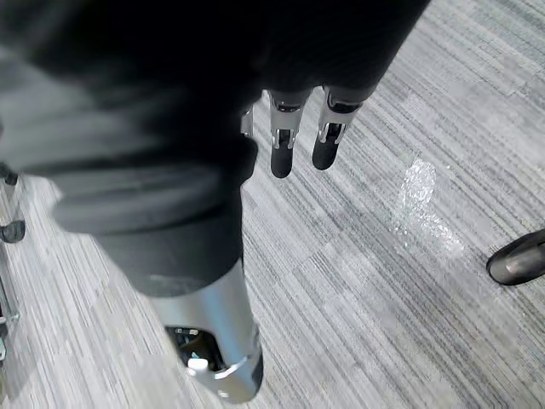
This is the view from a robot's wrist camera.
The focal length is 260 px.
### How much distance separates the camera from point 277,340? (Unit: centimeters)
about 64.2 centimeters

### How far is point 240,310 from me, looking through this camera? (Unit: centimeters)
about 8.1 centimeters

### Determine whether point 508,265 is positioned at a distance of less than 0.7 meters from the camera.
yes

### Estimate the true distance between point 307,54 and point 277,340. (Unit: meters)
about 0.683 meters

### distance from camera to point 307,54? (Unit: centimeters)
about 5.6 centimeters

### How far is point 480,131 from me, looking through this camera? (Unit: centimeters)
about 47.8 centimeters

